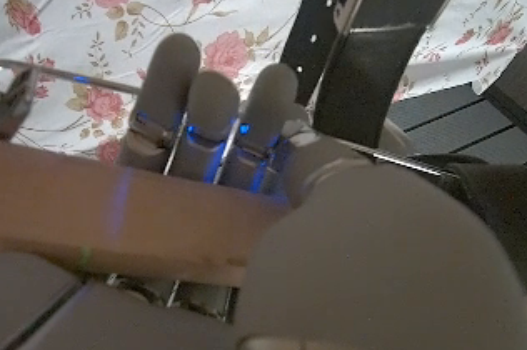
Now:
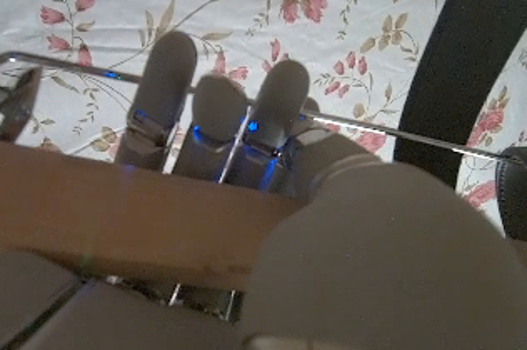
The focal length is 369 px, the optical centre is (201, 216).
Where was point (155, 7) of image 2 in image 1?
out of view
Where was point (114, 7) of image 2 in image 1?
out of view
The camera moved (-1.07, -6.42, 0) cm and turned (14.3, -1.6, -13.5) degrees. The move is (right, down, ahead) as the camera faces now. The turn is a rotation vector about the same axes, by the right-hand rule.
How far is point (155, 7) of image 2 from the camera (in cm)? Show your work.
Same point in image 1: out of view, so can't triangulate
Depth ≈ 40.4 cm
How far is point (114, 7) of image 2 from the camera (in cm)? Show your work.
Same point in image 1: out of view, so can't triangulate
Depth ≈ 39.4 cm
